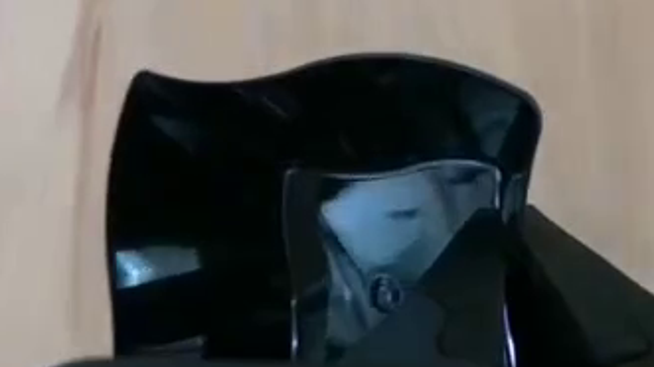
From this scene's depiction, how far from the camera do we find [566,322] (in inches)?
2.65

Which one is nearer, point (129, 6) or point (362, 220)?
point (362, 220)

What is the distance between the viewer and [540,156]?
0.554ft

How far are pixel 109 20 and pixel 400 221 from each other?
0.169 m

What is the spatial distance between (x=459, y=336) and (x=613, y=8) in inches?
5.86

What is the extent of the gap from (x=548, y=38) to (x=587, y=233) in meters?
0.060

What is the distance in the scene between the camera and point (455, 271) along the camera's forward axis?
0.256 feet

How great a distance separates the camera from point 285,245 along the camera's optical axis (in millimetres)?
123

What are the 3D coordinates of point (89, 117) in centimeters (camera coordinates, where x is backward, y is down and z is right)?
(-23.0, -2.3, -7.8)

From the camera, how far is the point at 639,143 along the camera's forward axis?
16.1cm

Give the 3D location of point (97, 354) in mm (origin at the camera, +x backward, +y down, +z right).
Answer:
(-197, 47, -63)

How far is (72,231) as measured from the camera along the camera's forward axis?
0.216 meters

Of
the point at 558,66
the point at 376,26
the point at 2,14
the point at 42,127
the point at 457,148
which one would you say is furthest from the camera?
the point at 2,14

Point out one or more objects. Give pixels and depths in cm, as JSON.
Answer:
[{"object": "mini shaped plate", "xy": [319, 186], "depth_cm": 12.2}]

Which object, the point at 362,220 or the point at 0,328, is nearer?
the point at 362,220

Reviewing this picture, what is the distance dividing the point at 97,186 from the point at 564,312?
0.179 m

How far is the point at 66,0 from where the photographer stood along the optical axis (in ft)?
0.833

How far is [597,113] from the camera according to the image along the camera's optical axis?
167 mm
